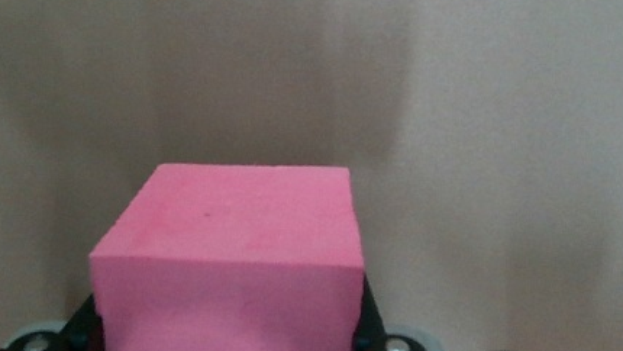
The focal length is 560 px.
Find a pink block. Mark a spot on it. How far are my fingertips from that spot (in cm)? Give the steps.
Where the fingertips would meet: pixel (237, 312), depth: about 16.4 cm
Pink block: pixel (228, 274), depth: about 11.8 cm
Forward = object depth - fingertip depth = 11.8 - 16.4 = -4.6 cm
Right of the fingertips: about 0.1 cm
Down from the fingertips: about -2.5 cm
Total distance = sqrt(forward^2 + right^2 + down^2) = sqrt((-4.6)^2 + 0.1^2 + (-2.5)^2) = 5.2 cm
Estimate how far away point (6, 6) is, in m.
0.196
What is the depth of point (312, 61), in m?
0.192
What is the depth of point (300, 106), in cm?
19.5
